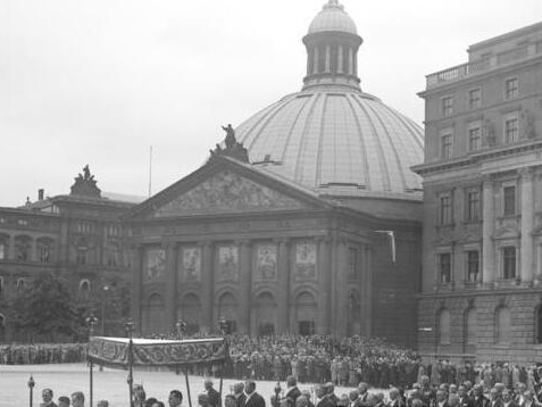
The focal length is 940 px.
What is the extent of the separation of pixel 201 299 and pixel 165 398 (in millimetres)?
38269

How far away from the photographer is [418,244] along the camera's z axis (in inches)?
3042

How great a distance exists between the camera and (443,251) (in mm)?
62638

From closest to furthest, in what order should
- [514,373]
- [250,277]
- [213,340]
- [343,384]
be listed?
[213,340] → [514,373] → [343,384] → [250,277]

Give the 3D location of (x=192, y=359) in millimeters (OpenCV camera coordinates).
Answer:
(-1675, 3337, 19916)

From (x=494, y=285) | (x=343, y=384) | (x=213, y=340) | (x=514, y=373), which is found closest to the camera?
(x=213, y=340)

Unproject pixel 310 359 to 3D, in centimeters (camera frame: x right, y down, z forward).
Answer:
(210, 824, 4907)

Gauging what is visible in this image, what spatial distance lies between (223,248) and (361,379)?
1179 inches

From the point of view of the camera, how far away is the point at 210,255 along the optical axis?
74.2 m

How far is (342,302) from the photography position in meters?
70.1

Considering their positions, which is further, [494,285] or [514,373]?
[494,285]

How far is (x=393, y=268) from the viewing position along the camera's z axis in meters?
75.4

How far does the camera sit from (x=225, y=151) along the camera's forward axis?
74239 millimetres

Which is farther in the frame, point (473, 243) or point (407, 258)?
point (407, 258)

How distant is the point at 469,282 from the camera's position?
6019cm

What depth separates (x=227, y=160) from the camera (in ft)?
240

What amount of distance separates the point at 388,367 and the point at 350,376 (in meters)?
2.94

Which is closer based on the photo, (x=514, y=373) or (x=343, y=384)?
(x=514, y=373)

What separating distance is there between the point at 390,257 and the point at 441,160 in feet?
49.8

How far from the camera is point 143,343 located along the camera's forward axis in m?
19.6

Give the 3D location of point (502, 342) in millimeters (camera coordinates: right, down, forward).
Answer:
(14047, 8430, 56279)

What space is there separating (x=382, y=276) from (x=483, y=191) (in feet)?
59.4

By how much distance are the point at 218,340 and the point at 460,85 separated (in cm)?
4375
